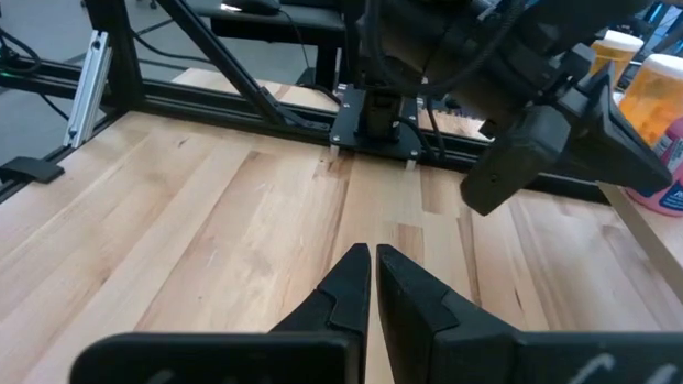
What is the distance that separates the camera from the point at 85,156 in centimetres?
42.5

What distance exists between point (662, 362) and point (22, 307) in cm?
37.5

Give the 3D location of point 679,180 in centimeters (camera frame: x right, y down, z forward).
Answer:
(20.4, -0.7, 21.3)

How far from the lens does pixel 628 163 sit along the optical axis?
20.5 centimetres

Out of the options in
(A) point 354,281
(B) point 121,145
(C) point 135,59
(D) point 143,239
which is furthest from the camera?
(C) point 135,59

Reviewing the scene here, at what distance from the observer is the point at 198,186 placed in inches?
16.09

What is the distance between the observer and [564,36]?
0.19m

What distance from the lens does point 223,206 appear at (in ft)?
1.27

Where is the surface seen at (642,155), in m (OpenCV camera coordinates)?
(0.174, -0.021, 0.203)

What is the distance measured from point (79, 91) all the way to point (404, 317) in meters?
0.52

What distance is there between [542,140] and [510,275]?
252 mm

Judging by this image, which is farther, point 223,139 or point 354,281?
point 223,139

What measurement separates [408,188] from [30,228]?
1.315ft

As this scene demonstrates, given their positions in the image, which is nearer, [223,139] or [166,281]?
[166,281]

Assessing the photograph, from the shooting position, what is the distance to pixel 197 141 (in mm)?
479

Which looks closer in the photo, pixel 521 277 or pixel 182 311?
pixel 182 311

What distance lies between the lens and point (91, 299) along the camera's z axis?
0.29m

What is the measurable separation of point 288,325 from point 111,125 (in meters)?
0.53

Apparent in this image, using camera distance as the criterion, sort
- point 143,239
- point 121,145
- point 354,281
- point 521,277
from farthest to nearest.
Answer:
point 121,145 → point 521,277 → point 143,239 → point 354,281

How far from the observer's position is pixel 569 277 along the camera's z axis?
372 millimetres

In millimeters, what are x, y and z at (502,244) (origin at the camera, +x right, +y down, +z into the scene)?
(180, 59, 399)

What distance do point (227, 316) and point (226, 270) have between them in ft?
0.16

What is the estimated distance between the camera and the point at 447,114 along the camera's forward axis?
0.63 metres
